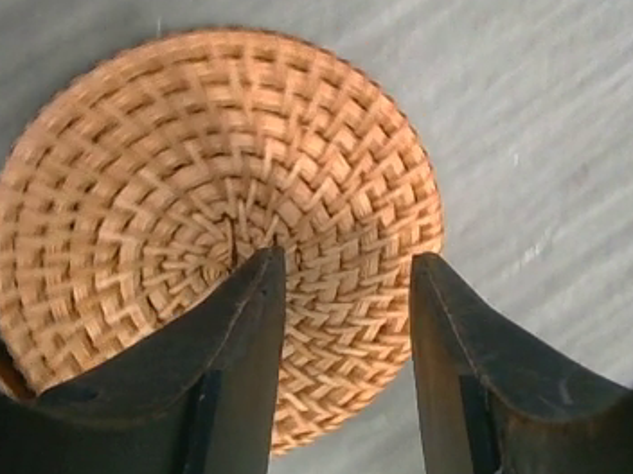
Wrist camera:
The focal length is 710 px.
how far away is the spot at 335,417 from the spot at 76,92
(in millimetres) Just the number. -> 92
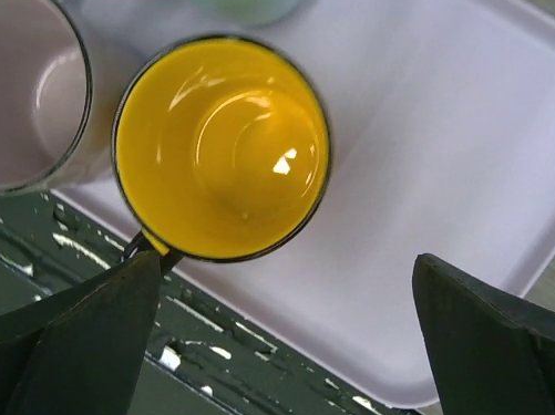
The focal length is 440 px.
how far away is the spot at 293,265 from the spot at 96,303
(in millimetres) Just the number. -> 161
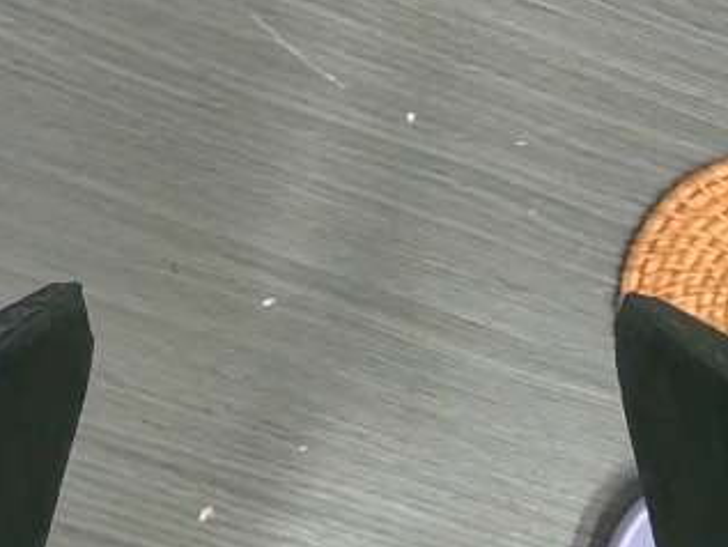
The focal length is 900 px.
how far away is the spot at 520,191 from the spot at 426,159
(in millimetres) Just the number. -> 32
